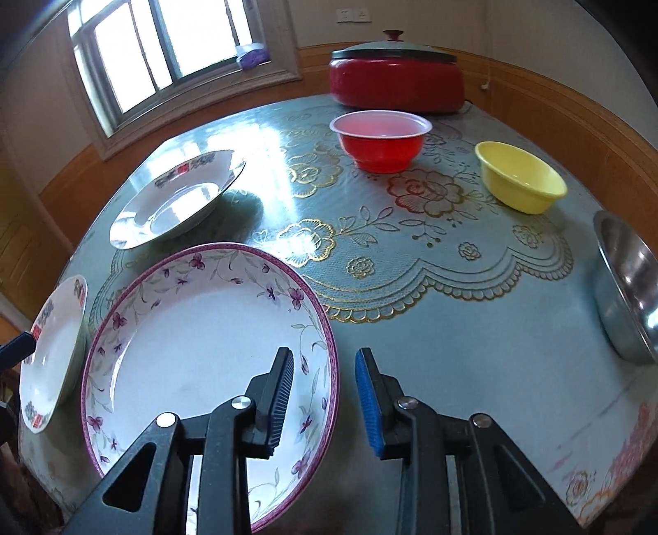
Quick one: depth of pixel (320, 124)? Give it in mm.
408

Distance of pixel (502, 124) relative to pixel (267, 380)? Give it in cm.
67.3

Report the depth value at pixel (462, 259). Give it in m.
0.182

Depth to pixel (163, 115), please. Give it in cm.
99.3

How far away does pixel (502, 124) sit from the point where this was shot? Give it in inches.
15.2

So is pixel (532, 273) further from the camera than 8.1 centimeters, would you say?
yes

